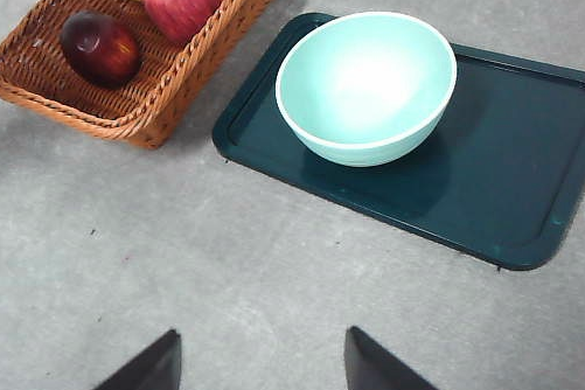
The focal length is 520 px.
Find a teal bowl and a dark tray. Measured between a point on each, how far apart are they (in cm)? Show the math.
Teal bowl: at (363, 89), depth ≈ 41.1 cm
Dark tray: at (491, 188), depth ≈ 35.8 cm
Offset in the image plane ≈ 11.1 cm
Depth offset = 41.1 - 35.8 = 5.3 cm
Total distance = √(offset in the image plane² + depth offset²) = √(11.1² + 5.3²) = 12.3 cm
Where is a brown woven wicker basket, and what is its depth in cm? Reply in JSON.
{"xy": [29, 74], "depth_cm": 48.9}
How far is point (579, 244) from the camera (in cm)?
33.0
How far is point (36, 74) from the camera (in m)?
0.494
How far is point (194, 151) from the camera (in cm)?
44.3
